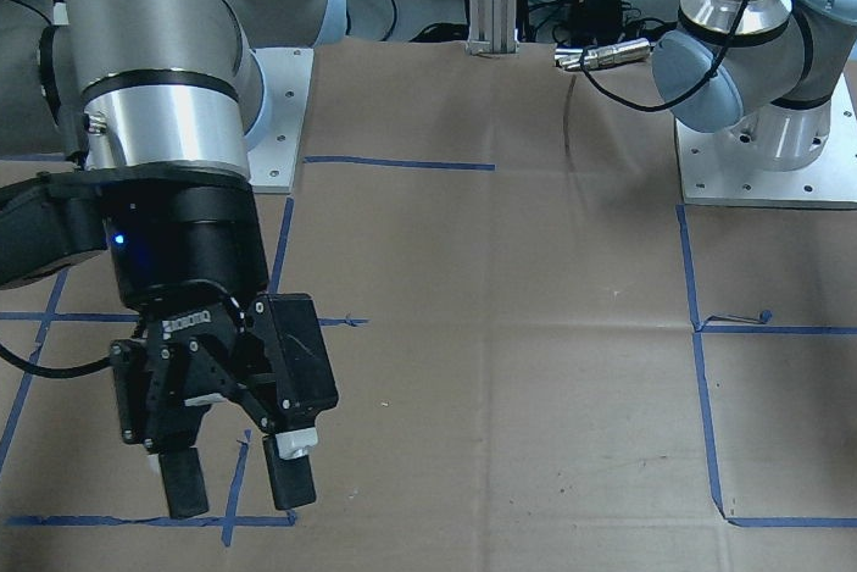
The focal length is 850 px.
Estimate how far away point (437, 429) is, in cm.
90.5
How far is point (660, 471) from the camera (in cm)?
89.6
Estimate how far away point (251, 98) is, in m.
0.54
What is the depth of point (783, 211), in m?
1.08
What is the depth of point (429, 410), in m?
0.91
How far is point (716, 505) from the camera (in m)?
0.87
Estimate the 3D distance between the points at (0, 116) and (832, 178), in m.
0.91
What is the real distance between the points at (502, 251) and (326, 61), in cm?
40.5
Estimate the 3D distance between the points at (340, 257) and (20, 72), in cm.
51.3
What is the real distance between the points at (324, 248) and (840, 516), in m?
0.66
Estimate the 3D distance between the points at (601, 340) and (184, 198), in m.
0.60
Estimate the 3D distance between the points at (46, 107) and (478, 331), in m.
0.52
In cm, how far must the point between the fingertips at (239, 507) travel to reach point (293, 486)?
5.7
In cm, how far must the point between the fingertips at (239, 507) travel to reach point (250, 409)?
6.5
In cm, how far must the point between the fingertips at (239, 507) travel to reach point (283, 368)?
9.7
